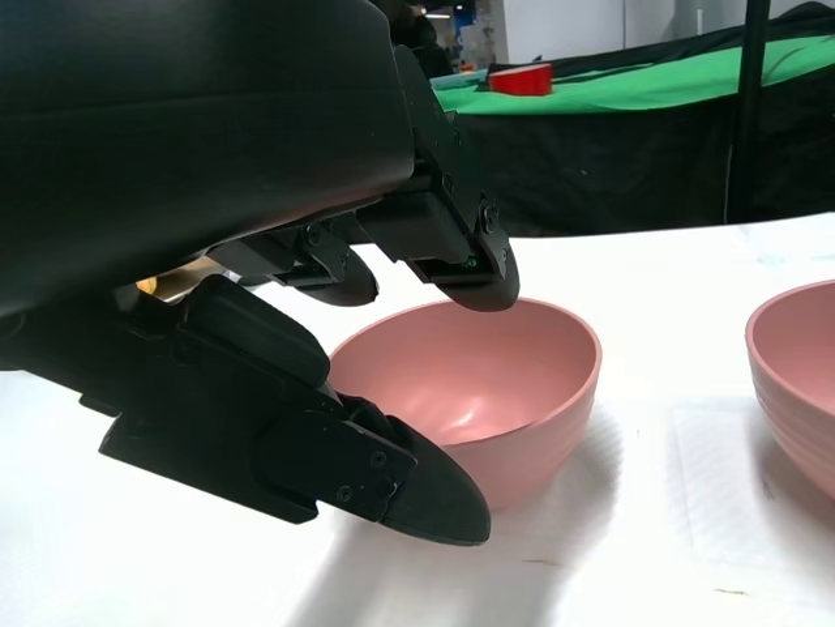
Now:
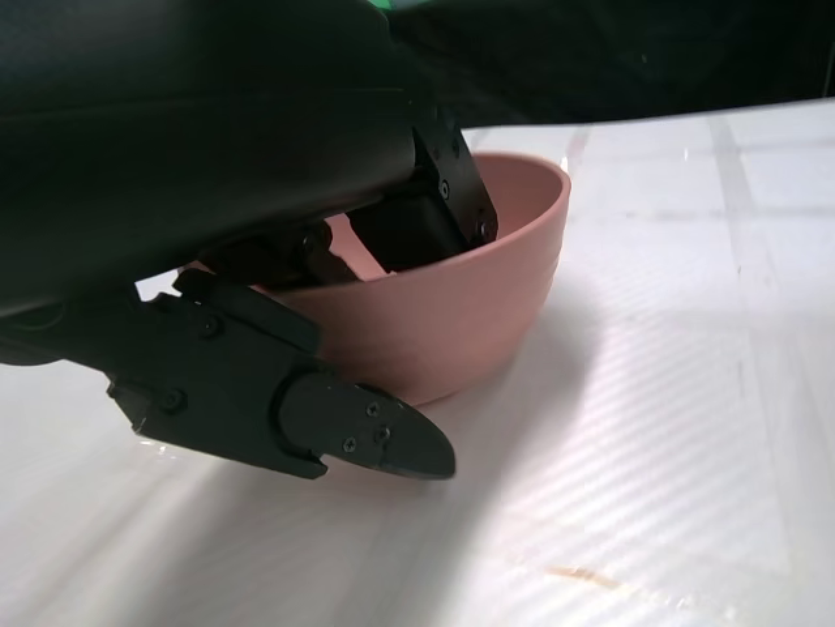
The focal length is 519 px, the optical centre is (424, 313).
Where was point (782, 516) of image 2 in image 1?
[658, 525]
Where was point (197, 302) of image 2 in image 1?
on the gripper
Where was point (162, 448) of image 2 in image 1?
[240, 507]
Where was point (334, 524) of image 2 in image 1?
[382, 549]
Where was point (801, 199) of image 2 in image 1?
[690, 309]
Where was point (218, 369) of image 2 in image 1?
on the gripper
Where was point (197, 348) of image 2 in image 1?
on the gripper
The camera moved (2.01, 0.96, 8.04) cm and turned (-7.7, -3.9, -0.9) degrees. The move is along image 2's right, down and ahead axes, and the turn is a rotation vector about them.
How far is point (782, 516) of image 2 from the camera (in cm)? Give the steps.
Match in image 1: (658, 525)
Lens distortion: small
Without the rotation = (658, 525) rotated by (7.7, 3.9, 0.9) degrees = (687, 457)
Parallax in x = 687 - 782 = -95 px
Pixels from centre = 687 - 424 = 263 px
Depth = (focal length * move right - pixels from centre * move ahead) / parallax = (519 * 2.01 - 263 * 8.04) / (-95) = (1043.19 - 2114.52) / (-95) = -1071.33 / (-95) = 11.3 cm
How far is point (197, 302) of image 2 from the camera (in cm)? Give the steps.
Match in image 1: it moves with the camera, so can't triangulate
Estimated depth ~ 8.6 cm
